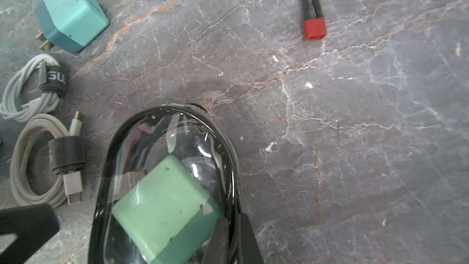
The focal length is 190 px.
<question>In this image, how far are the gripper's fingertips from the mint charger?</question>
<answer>About 0.04 metres</answer>
